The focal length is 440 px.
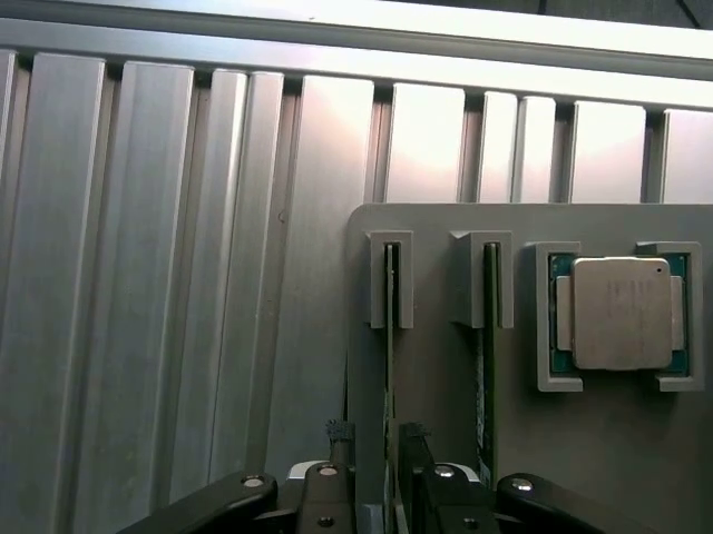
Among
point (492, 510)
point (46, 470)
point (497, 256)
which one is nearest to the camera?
point (492, 510)

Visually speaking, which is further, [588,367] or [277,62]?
[277,62]

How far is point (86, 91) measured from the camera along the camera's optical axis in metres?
0.188

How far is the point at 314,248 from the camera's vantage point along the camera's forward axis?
0.186m

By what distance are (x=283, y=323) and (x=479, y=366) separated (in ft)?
0.266

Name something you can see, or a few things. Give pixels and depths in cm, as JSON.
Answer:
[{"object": "square silver processor", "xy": [618, 312], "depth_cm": 16.6}, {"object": "ram", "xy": [390, 334], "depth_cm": 15.7}, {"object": "ribbed metal table", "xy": [167, 277], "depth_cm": 18.5}, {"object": "grey holder", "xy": [446, 379], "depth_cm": 17.8}]

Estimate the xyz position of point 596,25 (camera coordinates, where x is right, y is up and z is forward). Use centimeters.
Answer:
(10.6, 10.9, 19.2)

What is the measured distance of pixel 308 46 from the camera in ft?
0.626

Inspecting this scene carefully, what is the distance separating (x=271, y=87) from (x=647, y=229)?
17.1cm

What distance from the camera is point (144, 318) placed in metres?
0.184

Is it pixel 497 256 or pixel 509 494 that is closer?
pixel 509 494

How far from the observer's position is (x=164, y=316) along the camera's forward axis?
184mm

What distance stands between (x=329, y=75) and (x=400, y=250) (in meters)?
0.089

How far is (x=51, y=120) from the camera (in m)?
0.187

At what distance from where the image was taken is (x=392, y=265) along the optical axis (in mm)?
163

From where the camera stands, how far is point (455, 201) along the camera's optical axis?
0.187 meters

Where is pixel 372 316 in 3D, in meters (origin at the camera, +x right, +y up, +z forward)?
(0.006, -0.016, 0.161)

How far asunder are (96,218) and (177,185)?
0.037 metres
